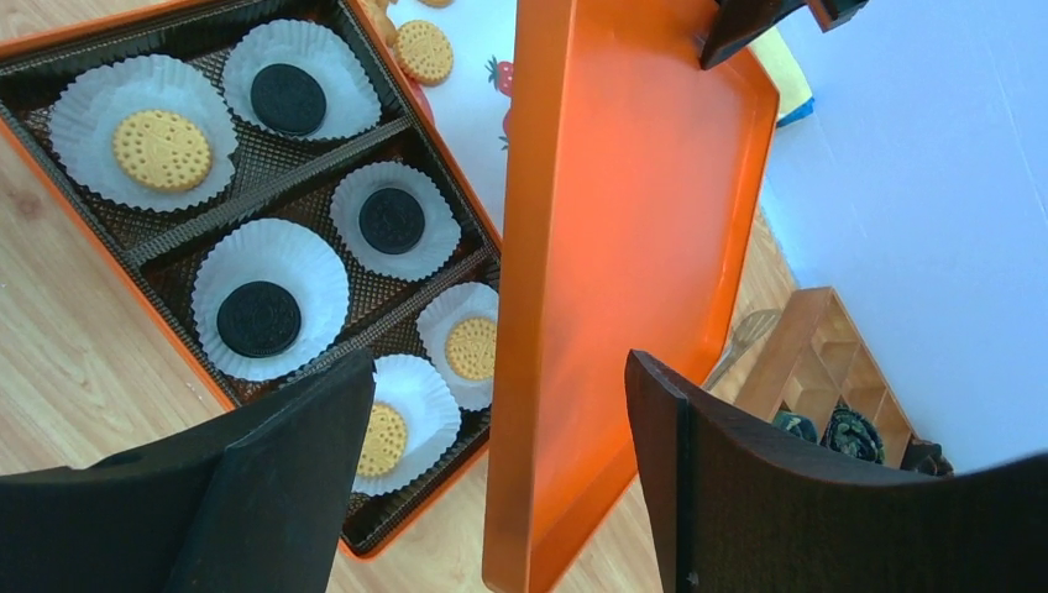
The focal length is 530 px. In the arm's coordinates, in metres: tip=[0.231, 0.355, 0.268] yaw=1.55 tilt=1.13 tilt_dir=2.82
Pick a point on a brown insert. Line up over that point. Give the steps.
Brown insert: pixel (265, 187)
Where the gripper would land: (494, 363)
Error right in the picture ≈ -0.045 m
Error up in the picture ≈ 0.106 m
Picture right, in the arm's axes = (cos(yaw), sin(yaw)) = (cos(1.55), sin(1.55)) = (0.021, 1.000)
Picture up, in the arm's axes = (-sin(yaw), cos(yaw)) = (-1.000, 0.021)
Move = error right × picture right + error up × picture up = -0.045 × (0.021, 1.000) + 0.106 × (-1.000, 0.021) = (-0.107, -0.043) m
Target = tip + move = (0.231, 0.355) + (-0.107, -0.043) = (0.124, 0.312) m
Length of the move = √((-0.107)² + (-0.043)²) = 0.115 m
Lined up to begin with (within 0.02 m)? 0.115 ≥ 0.02, so no
